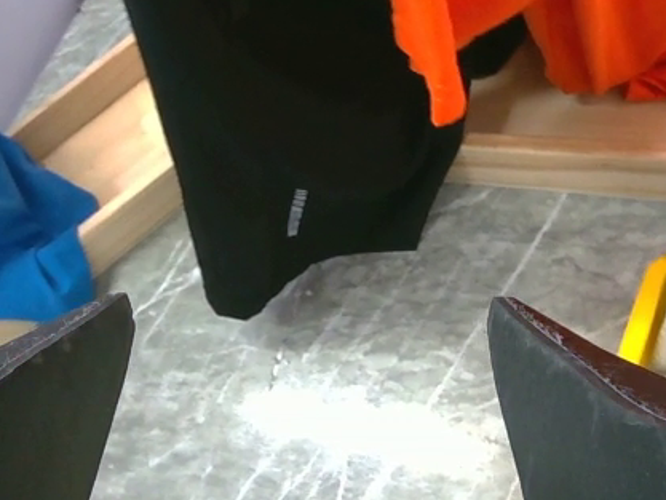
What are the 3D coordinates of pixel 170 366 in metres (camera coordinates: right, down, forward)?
(-0.142, 0.102, 0.548)

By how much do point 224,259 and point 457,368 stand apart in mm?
184

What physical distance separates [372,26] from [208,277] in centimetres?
21.2

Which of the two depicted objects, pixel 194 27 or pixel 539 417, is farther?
pixel 194 27

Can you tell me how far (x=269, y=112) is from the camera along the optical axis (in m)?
0.381

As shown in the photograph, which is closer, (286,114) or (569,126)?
(286,114)

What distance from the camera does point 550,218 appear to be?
0.484 m

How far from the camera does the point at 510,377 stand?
0.439ft

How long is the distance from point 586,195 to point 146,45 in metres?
0.340

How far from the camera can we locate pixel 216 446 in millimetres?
495

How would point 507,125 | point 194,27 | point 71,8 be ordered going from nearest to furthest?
1. point 194,27
2. point 507,125
3. point 71,8

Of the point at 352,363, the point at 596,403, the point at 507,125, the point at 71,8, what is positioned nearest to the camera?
the point at 596,403

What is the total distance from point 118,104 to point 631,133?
566 millimetres

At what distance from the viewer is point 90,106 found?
746mm

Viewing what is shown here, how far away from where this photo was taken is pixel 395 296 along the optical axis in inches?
19.70

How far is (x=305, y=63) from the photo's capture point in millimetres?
381

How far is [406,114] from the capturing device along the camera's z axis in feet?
1.528

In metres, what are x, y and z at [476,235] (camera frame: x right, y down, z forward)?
(0.114, -0.011, 0.500)

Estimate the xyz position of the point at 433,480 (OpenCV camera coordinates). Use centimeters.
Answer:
(6.7, 15.4, 42.4)

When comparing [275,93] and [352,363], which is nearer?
[275,93]

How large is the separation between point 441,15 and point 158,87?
0.160 metres

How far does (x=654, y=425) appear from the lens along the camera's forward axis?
75mm

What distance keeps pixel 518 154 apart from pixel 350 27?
17.4 cm
